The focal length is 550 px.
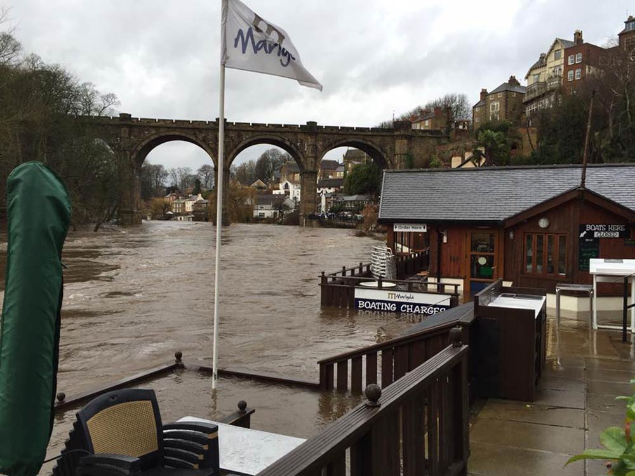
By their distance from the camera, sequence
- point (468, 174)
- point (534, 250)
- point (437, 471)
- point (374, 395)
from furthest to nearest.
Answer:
1. point (468, 174)
2. point (534, 250)
3. point (437, 471)
4. point (374, 395)

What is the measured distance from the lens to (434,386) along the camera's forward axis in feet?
11.5

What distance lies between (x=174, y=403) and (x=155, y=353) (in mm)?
4584

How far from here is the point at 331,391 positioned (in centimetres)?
750

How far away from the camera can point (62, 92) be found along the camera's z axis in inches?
2168

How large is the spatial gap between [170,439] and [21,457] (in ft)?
4.24

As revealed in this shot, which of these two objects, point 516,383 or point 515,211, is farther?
point 515,211

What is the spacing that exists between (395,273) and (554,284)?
5.16m

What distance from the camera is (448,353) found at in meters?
3.95

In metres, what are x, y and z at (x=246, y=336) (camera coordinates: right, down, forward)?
(-1.73, 2.39, 13.18)

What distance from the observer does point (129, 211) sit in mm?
76062

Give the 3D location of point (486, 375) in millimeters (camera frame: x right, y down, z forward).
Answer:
(1837, 1498, 5941)

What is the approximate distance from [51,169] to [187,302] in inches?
645

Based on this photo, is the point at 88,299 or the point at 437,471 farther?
the point at 88,299

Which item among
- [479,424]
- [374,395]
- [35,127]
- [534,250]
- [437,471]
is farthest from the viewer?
[35,127]

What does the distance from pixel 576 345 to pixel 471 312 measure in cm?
417

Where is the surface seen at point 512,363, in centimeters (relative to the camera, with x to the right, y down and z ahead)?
(209, 134, 584)

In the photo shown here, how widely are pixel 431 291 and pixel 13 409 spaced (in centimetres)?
1307

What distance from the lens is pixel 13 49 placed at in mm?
38562

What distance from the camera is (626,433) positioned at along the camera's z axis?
2729mm

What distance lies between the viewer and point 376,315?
49.0 ft

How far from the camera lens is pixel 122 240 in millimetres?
50281

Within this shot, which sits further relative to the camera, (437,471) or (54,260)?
(437,471)
